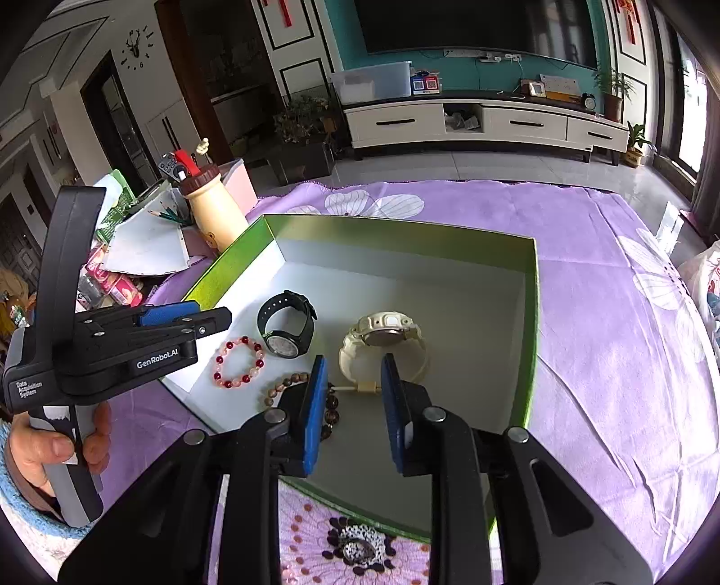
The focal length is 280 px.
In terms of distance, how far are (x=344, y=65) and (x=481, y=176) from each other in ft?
3.97

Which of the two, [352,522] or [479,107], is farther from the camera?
[479,107]

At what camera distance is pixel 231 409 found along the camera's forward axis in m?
0.21

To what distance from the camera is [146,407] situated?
0.749ft

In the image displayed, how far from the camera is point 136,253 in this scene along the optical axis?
1.123 feet

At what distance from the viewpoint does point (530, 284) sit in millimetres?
169

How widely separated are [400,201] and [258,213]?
9.85 inches

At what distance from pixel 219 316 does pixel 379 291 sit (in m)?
0.15

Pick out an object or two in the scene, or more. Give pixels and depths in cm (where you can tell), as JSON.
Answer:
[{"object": "cream watch", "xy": [383, 340], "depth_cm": 21.5}, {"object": "small metal ornament", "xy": [358, 547]}, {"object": "brown wooden bead bracelet", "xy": [288, 384]}]

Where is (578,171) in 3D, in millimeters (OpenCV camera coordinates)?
(1405, -767, 1202)

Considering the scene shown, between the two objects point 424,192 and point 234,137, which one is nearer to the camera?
point 424,192

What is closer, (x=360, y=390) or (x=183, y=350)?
(x=183, y=350)

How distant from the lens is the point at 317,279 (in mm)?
306

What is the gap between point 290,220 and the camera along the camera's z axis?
0.925 feet

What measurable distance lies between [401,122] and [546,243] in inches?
60.24

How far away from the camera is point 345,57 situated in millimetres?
1386

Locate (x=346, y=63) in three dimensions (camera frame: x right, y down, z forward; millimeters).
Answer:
(-70, -1573, 1419)

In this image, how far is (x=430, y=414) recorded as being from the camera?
0.251 ft
